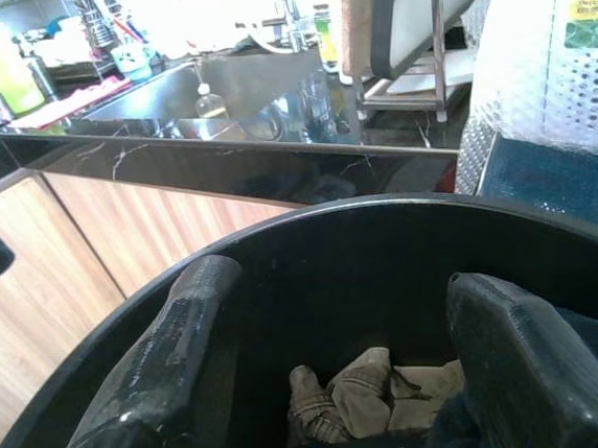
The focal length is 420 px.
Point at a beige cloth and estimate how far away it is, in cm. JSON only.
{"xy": [374, 397], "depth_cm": 29.2}
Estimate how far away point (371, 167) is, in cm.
50.8
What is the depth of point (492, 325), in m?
0.078
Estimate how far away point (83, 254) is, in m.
1.121
